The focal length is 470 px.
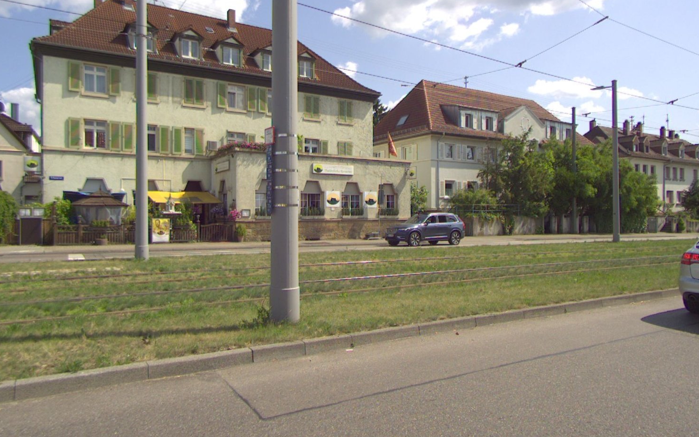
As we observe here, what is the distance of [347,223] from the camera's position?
29.6m

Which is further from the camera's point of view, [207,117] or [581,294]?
[207,117]

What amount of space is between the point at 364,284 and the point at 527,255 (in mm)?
8713

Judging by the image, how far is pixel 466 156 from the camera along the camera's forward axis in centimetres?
4253

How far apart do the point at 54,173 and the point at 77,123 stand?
2966 millimetres

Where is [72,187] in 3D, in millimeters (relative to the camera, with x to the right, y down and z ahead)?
(-14097, -1494, 22654)

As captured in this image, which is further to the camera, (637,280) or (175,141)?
(175,141)

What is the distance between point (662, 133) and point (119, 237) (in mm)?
77736

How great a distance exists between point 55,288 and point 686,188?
70838mm

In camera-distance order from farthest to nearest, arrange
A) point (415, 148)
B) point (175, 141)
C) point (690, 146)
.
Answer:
point (690, 146), point (415, 148), point (175, 141)

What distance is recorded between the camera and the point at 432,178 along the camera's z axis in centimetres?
3997

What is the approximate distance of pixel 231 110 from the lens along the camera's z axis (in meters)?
29.8

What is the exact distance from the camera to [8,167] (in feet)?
123

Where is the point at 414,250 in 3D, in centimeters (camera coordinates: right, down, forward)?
(234, 111, 1716)

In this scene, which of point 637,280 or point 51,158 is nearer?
point 637,280

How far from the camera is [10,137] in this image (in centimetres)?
3745

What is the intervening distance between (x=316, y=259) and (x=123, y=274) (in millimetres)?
5420

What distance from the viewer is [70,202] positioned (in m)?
21.7

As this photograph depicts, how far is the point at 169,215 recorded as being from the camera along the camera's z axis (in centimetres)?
2414

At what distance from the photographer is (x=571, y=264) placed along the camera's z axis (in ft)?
44.6

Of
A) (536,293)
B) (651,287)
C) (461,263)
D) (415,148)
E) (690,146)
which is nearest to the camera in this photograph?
(536,293)

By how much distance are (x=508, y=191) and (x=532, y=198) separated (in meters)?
2.54

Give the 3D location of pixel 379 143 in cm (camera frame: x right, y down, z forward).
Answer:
(279, -697, 4508)
